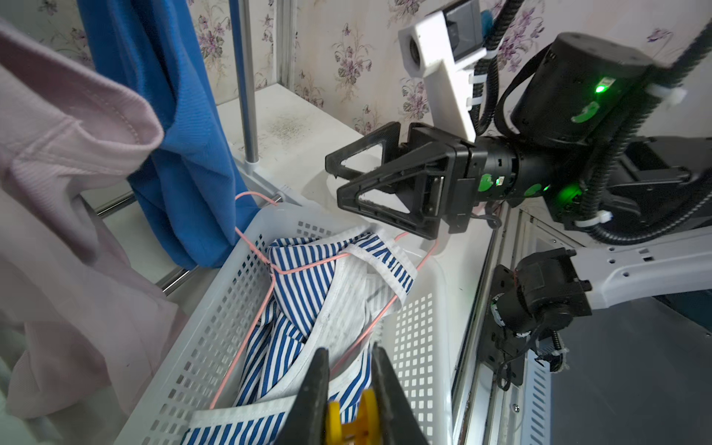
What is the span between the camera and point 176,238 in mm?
298

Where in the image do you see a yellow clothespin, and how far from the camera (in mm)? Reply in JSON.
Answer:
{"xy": [369, 418], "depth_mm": 63}

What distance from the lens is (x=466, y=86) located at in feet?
0.563

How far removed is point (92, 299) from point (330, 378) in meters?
0.221

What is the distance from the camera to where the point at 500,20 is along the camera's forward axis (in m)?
0.153

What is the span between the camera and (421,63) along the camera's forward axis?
0.164 metres

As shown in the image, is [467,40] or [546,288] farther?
[546,288]

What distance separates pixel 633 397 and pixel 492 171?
0.527 m

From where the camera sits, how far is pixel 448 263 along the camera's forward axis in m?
0.492

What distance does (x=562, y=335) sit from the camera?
0.451 metres

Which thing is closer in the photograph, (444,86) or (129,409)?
(444,86)

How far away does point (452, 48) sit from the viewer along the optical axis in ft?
0.523

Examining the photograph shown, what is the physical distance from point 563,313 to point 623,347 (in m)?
0.286

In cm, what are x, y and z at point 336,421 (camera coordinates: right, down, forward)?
(-0.4, 4.7, 6.2)

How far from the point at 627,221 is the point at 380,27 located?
602mm

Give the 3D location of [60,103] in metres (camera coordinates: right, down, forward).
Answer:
(-0.130, -0.049, 0.111)

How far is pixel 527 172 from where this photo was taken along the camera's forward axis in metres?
0.195

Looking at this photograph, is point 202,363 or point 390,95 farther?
point 390,95

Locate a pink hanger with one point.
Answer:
(261, 256)
